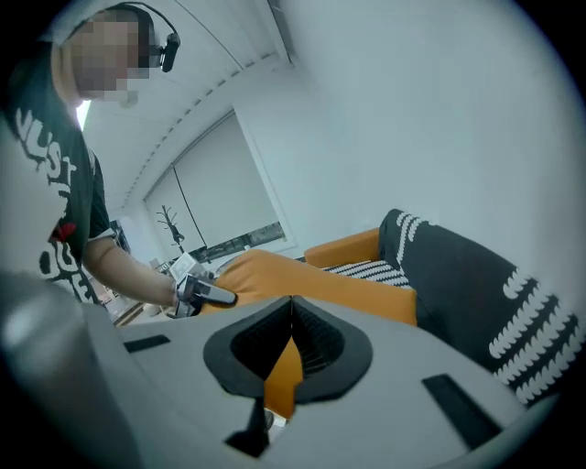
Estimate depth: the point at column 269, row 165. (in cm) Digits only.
161.4

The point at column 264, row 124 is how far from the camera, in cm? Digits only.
144.5

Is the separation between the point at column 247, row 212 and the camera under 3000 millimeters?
Yes

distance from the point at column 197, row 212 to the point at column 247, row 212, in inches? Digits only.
44.0

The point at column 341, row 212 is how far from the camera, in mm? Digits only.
1637

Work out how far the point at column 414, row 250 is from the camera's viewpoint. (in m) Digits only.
0.493

